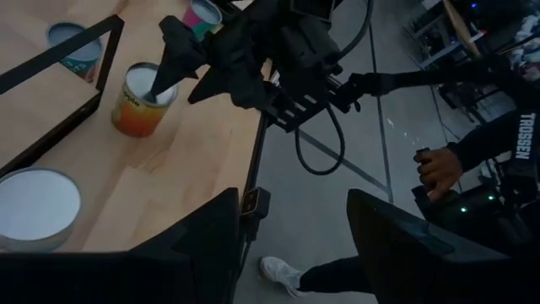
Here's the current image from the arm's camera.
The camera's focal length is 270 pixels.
The gap between the jaw tips and the teal-sided can at [81, 62] is about 39.8 centimetres.
The gap between the jaw tips and the orange-red can at [137, 112] is about 33.8 centimetres.
